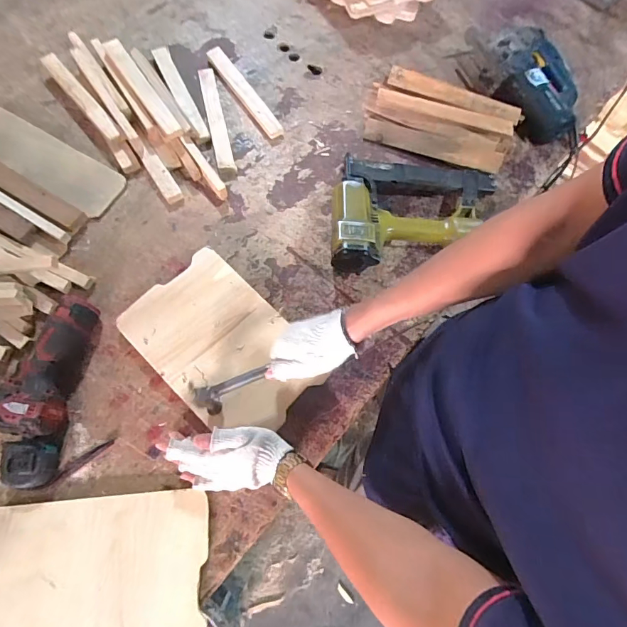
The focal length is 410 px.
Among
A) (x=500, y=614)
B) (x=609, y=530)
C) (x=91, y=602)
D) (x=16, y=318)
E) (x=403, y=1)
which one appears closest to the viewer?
(x=609, y=530)

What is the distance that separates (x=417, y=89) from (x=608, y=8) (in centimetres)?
49.9

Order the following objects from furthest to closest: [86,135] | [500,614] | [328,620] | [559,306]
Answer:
[328,620]
[86,135]
[559,306]
[500,614]

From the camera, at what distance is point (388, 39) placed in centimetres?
85.2

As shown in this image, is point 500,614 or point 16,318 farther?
point 16,318

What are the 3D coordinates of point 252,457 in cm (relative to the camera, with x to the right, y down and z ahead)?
(-7.7, 18.2, 51.8)

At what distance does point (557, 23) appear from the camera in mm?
865

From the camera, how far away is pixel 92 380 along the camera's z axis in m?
0.608

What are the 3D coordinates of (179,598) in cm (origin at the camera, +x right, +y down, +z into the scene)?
(-16.7, 35.6, 50.8)

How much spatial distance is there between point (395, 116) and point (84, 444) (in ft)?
2.380

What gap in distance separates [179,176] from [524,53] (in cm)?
65.3

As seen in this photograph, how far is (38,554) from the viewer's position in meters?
0.516

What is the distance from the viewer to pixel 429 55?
832mm

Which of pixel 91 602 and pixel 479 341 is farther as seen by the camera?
pixel 91 602

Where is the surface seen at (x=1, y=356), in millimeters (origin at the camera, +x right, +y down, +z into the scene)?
(-448, 63, 601)

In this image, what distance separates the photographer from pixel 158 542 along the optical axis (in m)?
0.531

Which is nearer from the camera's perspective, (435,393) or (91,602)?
(435,393)

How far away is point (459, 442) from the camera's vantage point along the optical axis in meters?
0.348

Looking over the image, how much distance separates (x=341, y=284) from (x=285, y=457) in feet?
0.947

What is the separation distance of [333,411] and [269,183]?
40.9 cm

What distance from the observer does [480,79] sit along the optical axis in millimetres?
784

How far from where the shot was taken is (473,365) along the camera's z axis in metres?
0.359

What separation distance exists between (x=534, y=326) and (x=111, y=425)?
549 mm
